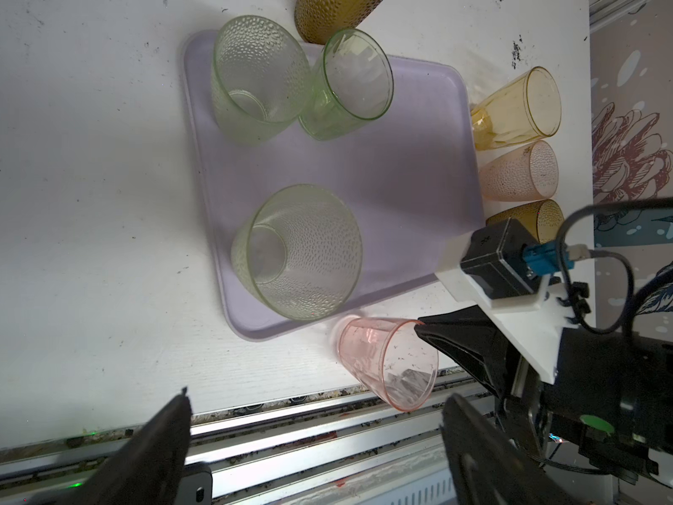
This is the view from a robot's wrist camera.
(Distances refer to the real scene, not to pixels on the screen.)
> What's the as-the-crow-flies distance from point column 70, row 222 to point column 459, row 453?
27.5 cm
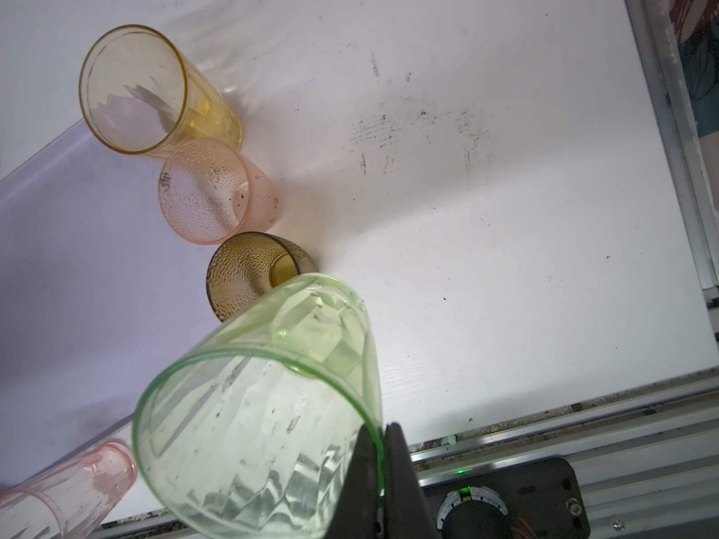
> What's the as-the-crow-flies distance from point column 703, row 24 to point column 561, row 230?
20.9 cm
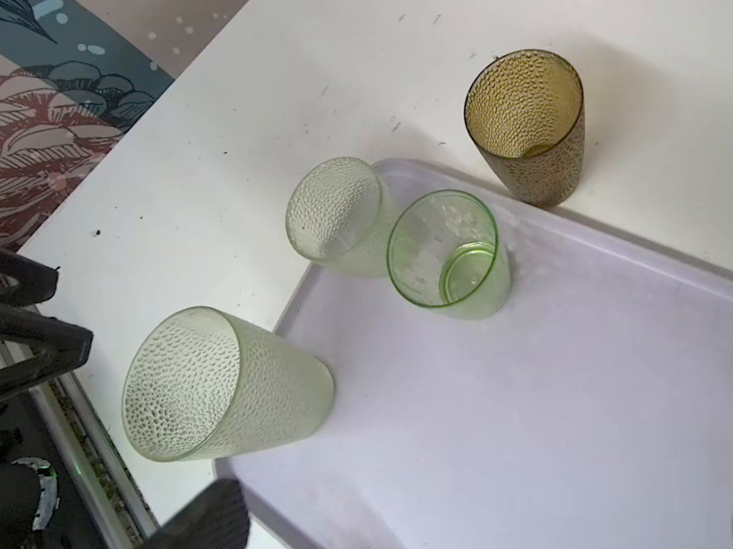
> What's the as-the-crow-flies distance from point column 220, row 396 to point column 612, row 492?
24.0 cm
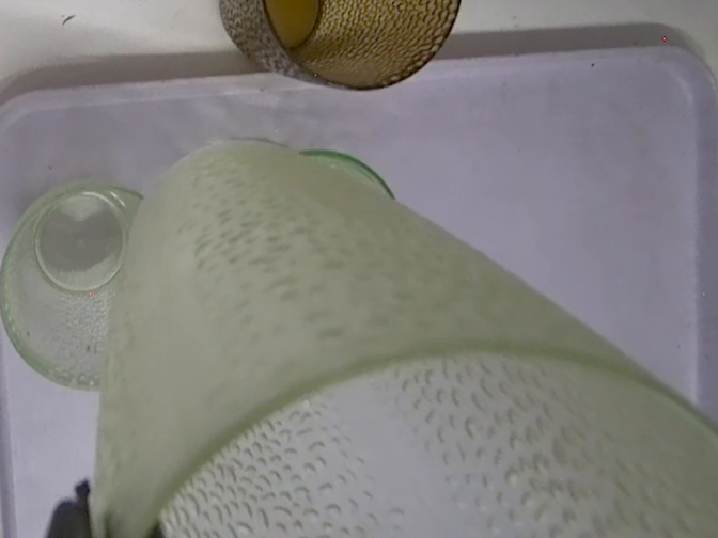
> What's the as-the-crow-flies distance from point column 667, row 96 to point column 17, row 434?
37.0 cm
